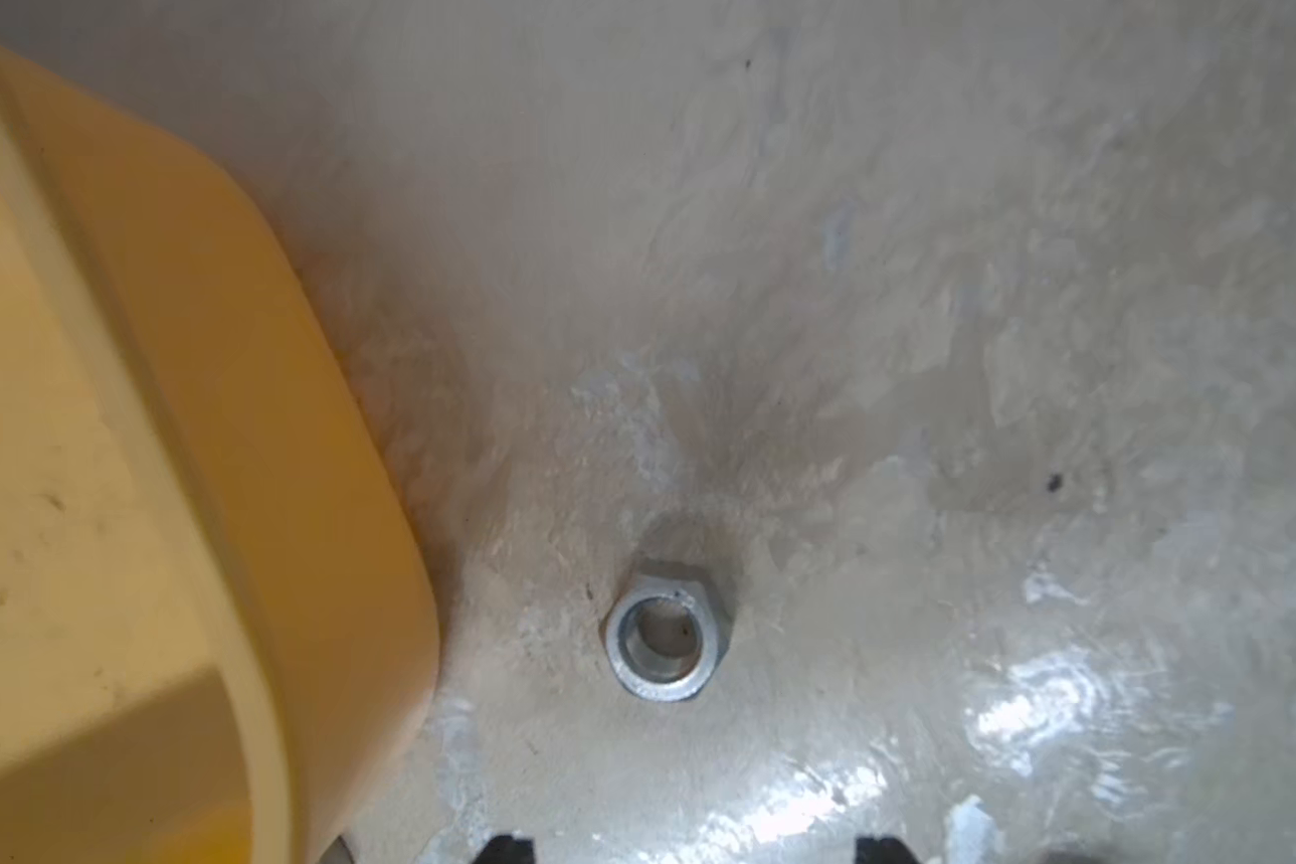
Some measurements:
> How wide does the hand have to open to take the larger nut at [668, 625]?
A. 45 millimeters
B. 23 millimeters
C. 12 millimeters
D. 85 millimeters
B. 23 millimeters
> what is distance of the larger nut at [668, 625] to the camera
A. 35 millimeters
B. 150 millimeters
C. 72 millimeters
B. 150 millimeters
